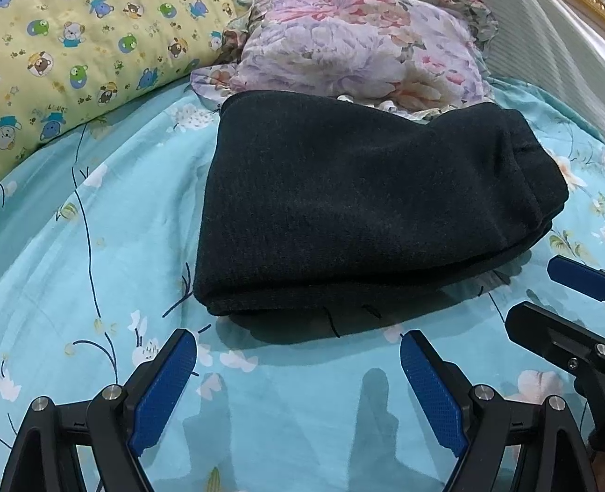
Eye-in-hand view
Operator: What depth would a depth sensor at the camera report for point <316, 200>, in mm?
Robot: 133 mm.
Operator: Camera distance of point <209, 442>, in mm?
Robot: 98 mm.
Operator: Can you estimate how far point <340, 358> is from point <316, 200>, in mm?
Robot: 77 mm.
